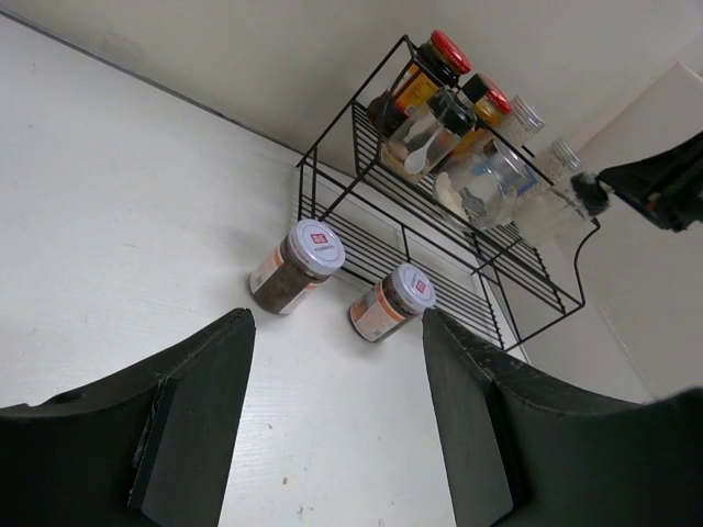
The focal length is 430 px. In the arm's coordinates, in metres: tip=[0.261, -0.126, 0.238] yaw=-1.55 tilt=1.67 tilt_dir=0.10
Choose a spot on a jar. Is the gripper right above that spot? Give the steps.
Jar: pixel (309, 255)
Spot straight below the gripper: (122, 502)
Gap right in the picture ≈ 0.065 m
Gap up in the picture ≈ 0.205 m
Picture right, in the arm's axes = (cos(yaw), sin(yaw)) = (cos(-1.55), sin(-1.55)) = (0.021, -1.000)
Picture up, in the arm's axes = (-sin(yaw), cos(yaw)) = (1.000, 0.021)
Move = gap right * picture right + gap up * picture up = 0.065 * (0.021, -1.000) + 0.205 * (1.000, 0.021) = (0.206, -0.061) m
Goal = tip + move = (0.261, -0.126) + (0.206, -0.061) = (0.467, -0.187) m
Distance to move = sqrt(0.206^2 + (-0.061)^2) = 0.215 m
Lined up (within 0.02 m)? 0.215 >= 0.02, so no
